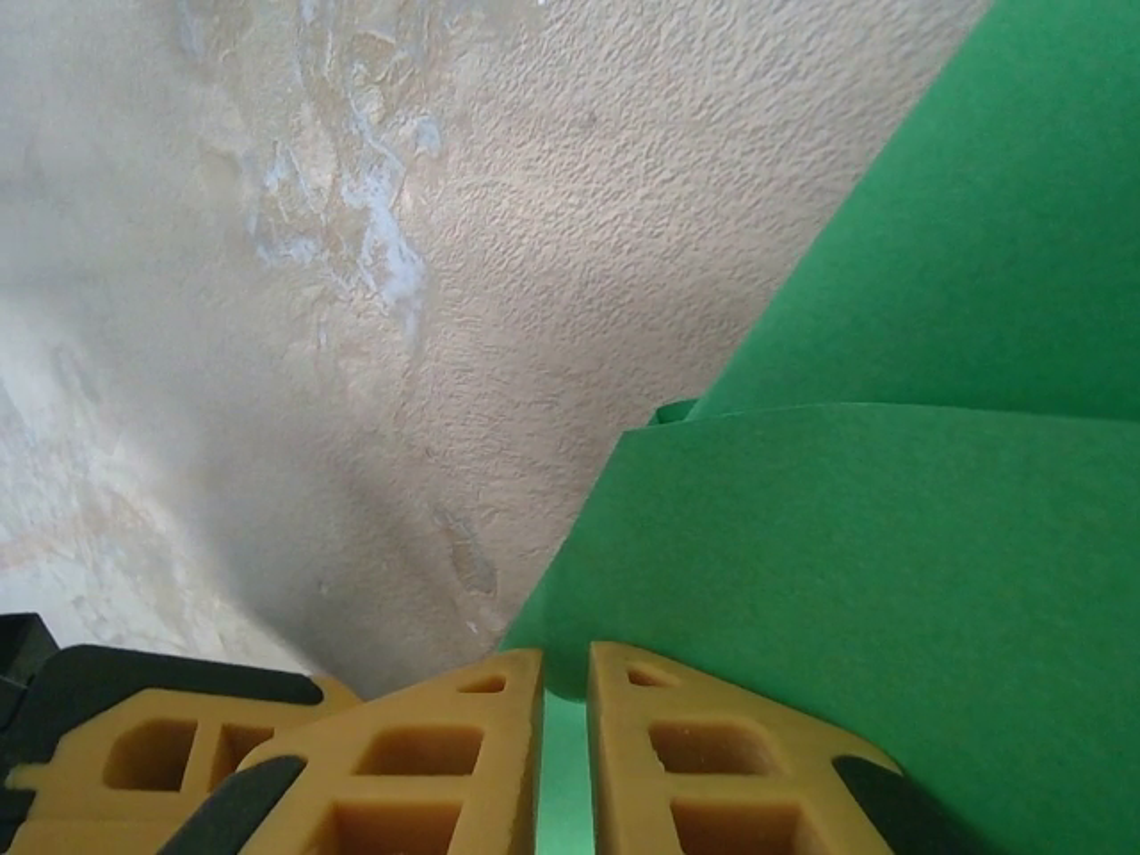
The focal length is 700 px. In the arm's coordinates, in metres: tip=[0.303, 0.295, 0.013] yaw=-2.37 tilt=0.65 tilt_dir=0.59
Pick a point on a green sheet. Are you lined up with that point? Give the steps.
Green sheet: at (912, 574)
Going straight down, the gripper lands at: (571, 676)
Error right in the picture ≈ 0.039 m
Error up in the picture ≈ 0.032 m
Picture right, in the arm's axes = (cos(yaw), sin(yaw)) = (cos(-2.37), sin(-2.37)) = (-0.717, -0.697)
Picture up, in the arm's axes = (-sin(yaw), cos(yaw)) = (0.697, -0.717)
Move = error right · picture right + error up · picture up = 0.039 · (-0.717, -0.697) + 0.032 · (0.697, -0.717) = (-0.006, -0.050) m
New position = tip + move = (0.303, 0.295) + (-0.006, -0.050) = (0.297, 0.245) m
Length of the move = √((-0.006)² + (-0.050)²) = 0.050 m
Lined up (within 0.02 m)? 0.050 ≥ 0.02, so no
